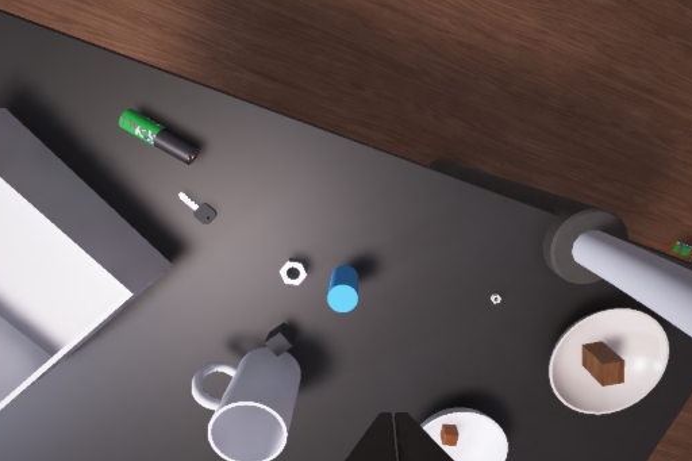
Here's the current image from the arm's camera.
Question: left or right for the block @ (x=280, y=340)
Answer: left

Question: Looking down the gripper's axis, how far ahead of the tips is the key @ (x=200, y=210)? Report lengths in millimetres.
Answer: approx. 261 mm

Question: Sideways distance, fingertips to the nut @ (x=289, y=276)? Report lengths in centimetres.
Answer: left by 9.8 cm

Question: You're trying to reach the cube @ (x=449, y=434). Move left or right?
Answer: right

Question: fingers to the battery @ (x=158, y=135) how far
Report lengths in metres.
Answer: approx. 0.340 m

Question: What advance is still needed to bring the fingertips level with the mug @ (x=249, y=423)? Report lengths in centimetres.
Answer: approx. 22.2 cm

